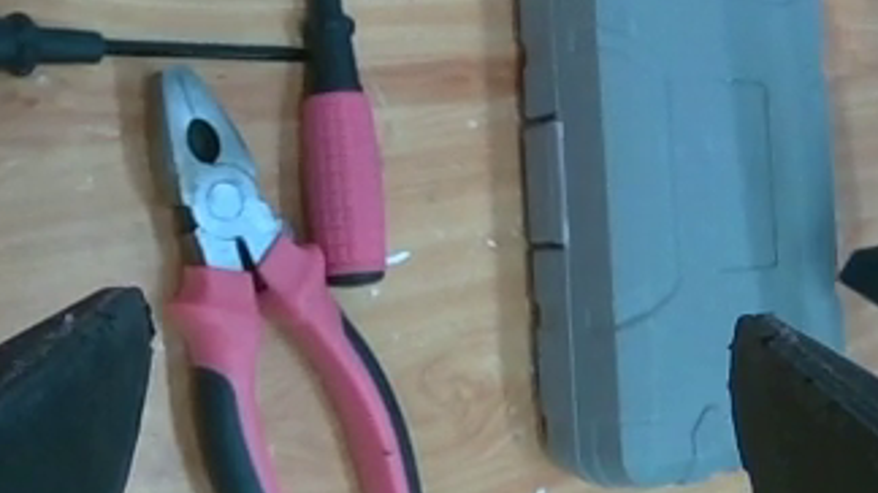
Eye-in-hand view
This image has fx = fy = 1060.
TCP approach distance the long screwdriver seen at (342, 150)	121 millimeters
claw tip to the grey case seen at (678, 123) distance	214 millimeters
